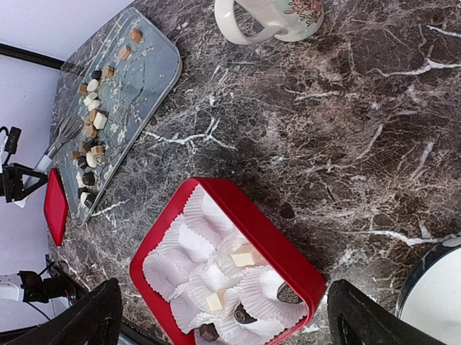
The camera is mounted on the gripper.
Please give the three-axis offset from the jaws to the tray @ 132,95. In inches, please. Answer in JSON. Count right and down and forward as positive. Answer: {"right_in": -6.5, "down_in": -1.5, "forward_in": 14.3}
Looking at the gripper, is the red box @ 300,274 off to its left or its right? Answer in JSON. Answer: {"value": "right"}
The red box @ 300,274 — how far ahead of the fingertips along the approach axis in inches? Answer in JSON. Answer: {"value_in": 3.1}
